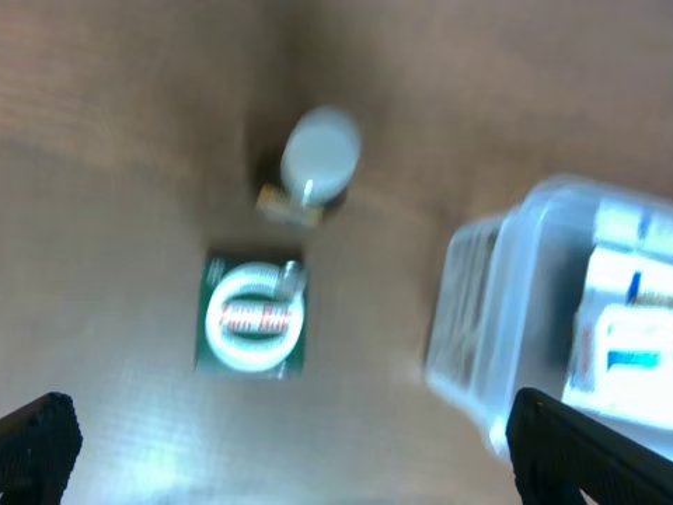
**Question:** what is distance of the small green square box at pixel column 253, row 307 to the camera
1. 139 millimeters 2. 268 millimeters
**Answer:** 2

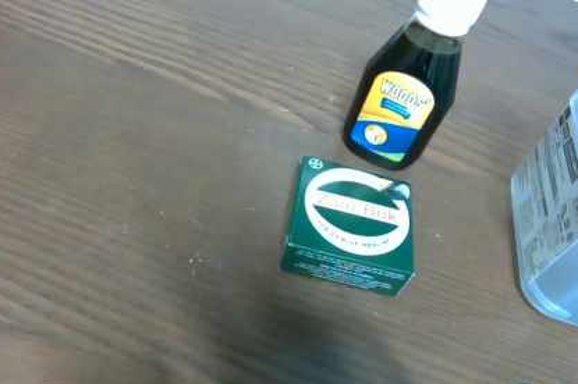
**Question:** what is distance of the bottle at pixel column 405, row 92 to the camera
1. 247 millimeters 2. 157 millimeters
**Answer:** 1

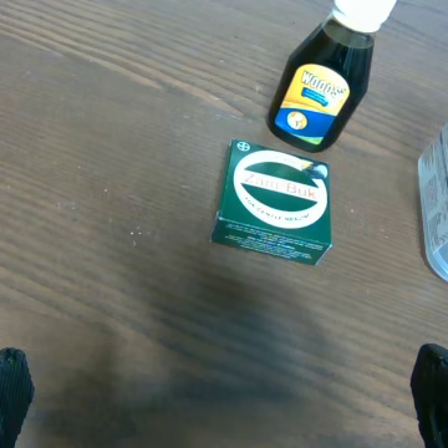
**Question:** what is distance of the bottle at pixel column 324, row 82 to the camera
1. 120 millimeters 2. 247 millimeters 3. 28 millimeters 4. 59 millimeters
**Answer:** 2

